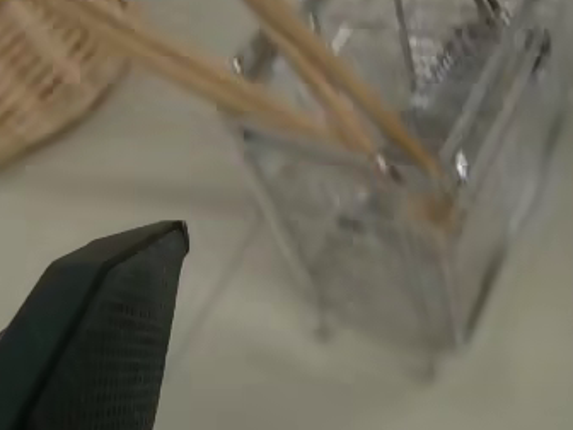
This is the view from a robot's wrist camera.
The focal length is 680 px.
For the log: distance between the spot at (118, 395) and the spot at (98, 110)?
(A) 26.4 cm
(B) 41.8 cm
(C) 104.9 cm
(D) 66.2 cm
(B) 41.8 cm
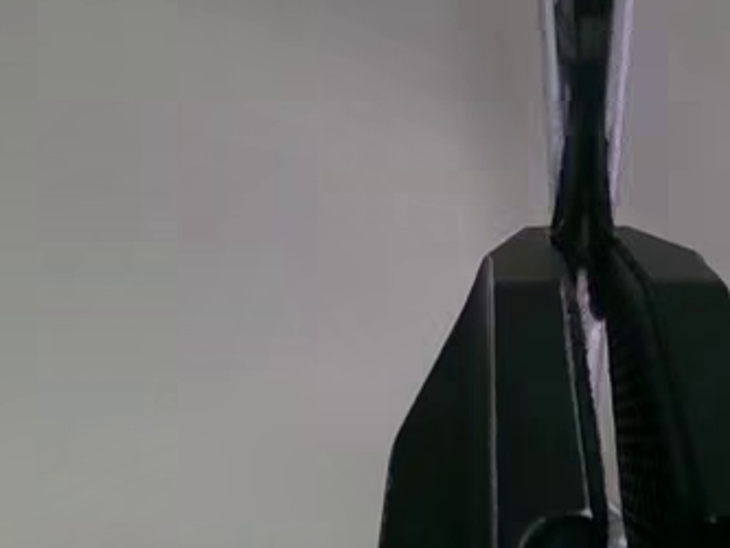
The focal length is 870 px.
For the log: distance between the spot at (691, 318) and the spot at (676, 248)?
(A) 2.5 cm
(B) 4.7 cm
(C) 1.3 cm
(C) 1.3 cm
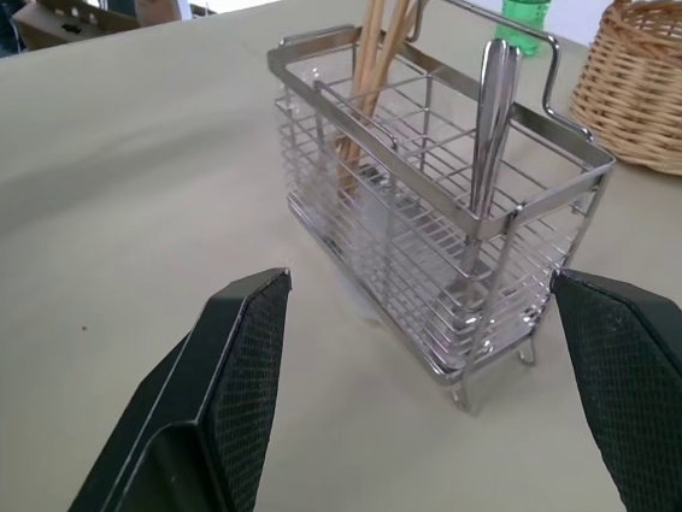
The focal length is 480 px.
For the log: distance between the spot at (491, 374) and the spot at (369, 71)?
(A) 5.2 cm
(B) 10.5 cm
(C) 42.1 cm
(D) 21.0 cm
(D) 21.0 cm
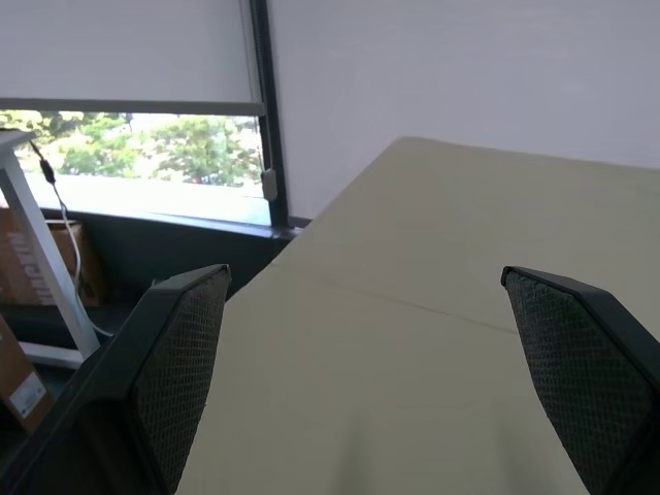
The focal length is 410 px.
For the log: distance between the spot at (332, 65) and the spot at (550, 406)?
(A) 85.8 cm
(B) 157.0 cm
(A) 85.8 cm
